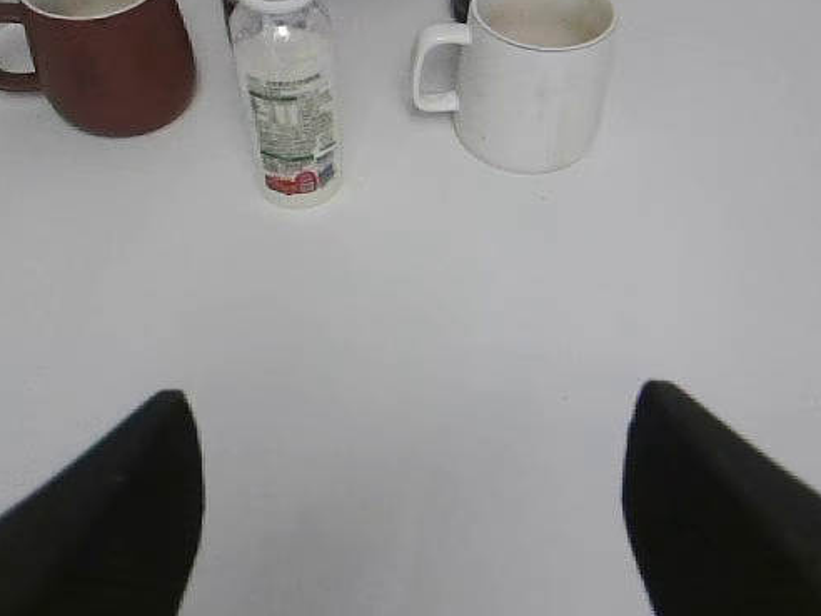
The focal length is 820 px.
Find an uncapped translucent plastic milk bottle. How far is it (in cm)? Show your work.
Pixel: (286, 74)
Opposite edges: (236, 72), (331, 61)
Span in pixels = sqrt((331 - 236)**2 + (72 - 61)**2) = 96 px
True span ~ 4.6 cm
Depth = focal length * true span / span in pixels = 820 * 4.6 / 96 = 39.3 cm
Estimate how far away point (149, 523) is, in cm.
9.9
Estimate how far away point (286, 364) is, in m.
0.399
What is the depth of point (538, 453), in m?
0.374
